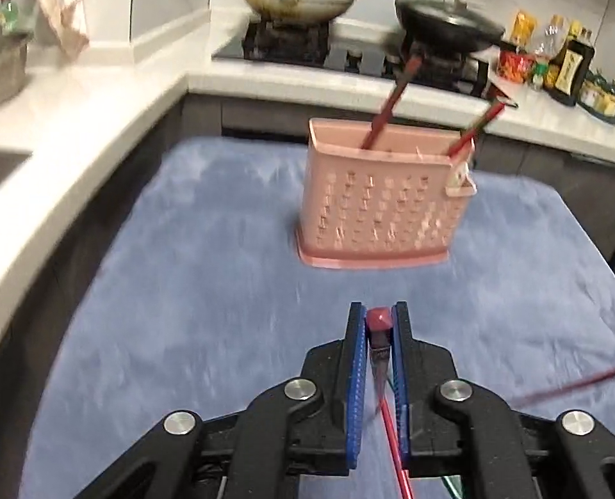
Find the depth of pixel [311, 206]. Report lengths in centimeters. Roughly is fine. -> About 40 centimeters from the camera.
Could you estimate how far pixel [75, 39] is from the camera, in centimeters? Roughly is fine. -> Estimated at 66 centimeters.
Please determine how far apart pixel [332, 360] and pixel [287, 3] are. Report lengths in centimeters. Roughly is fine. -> 92 centimeters
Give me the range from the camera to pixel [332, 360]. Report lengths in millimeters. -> Pixel [332, 360] sits about 96 millimeters away.
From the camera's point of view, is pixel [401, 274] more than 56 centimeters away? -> No.
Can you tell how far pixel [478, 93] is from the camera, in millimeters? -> 855 millimeters from the camera.
